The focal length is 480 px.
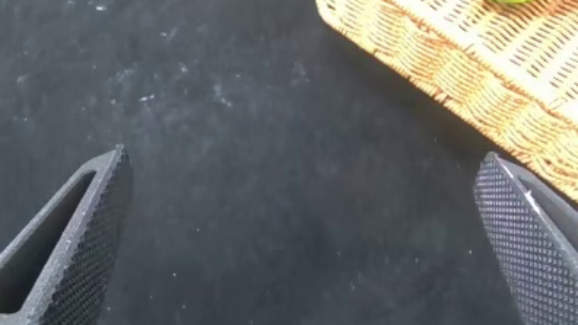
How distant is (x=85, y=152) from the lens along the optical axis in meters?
0.341

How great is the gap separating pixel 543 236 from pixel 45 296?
97 millimetres

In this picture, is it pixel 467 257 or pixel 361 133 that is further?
pixel 361 133

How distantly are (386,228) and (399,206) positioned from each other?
1.8cm

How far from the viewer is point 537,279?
10.0cm

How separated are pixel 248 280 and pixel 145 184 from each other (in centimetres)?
10.1

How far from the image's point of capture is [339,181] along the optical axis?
1.067 ft

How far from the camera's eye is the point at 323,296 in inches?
11.55

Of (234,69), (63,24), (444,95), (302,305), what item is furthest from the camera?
(63,24)

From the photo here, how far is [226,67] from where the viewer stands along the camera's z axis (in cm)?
36.6

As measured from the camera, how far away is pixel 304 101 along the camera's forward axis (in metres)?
0.351

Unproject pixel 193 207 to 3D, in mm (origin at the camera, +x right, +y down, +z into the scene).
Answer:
(-65, 31, 321)

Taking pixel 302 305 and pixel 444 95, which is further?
pixel 444 95

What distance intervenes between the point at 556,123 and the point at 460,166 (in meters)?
0.068

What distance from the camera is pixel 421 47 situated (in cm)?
31.6

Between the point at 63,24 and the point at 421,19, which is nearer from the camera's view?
the point at 421,19

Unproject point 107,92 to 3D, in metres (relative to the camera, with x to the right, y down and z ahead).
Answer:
(-0.140, -0.054, 0.362)

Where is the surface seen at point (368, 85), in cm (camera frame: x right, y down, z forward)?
(5.8, -5.6, 35.4)

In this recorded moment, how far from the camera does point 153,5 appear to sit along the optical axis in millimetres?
394

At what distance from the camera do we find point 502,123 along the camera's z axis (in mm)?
312

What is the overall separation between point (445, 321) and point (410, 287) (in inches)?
1.10

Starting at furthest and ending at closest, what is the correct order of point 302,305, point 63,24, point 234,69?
point 63,24 → point 234,69 → point 302,305

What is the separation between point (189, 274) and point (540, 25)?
309 mm
